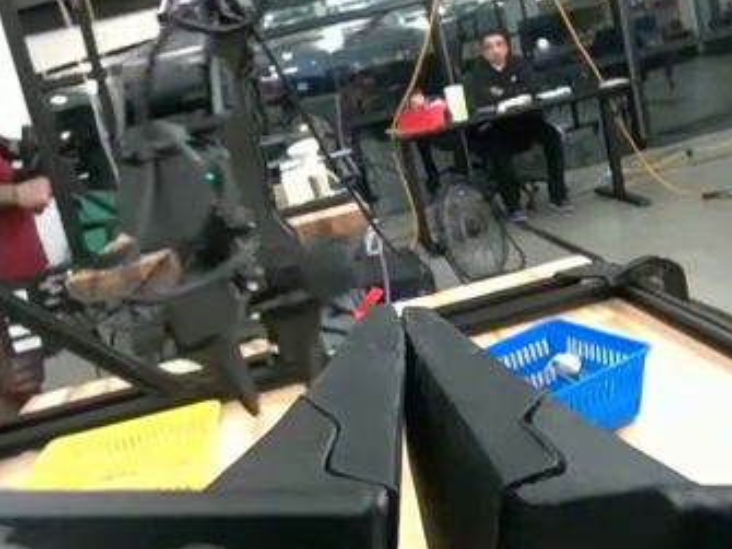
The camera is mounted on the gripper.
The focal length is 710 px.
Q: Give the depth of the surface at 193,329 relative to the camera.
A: roughly 520mm
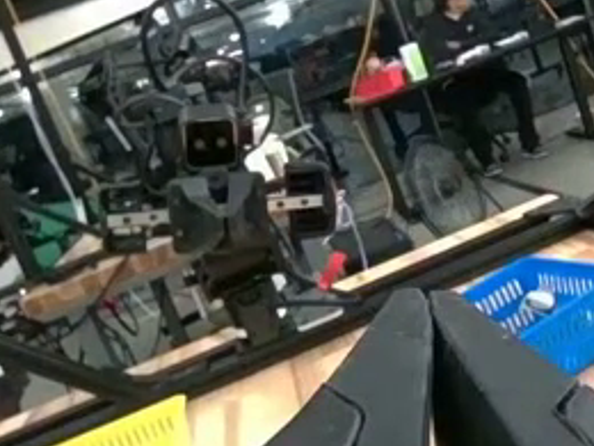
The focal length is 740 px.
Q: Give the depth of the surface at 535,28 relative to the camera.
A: roughly 4371mm
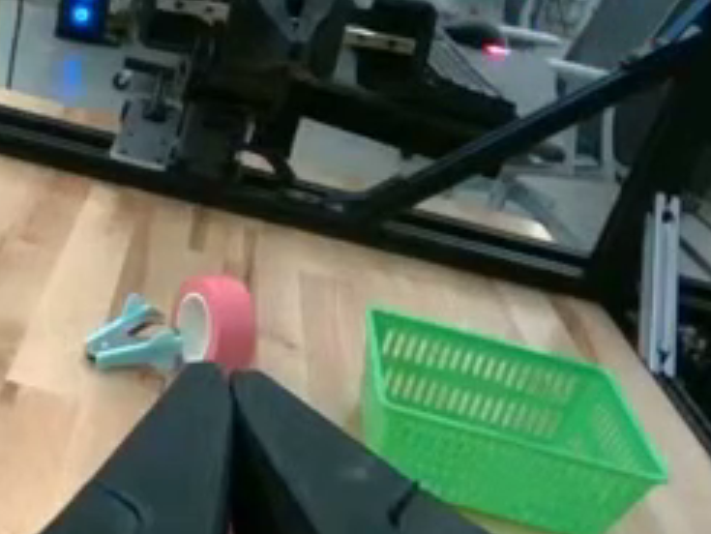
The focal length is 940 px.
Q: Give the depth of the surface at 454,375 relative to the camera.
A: roughly 627mm
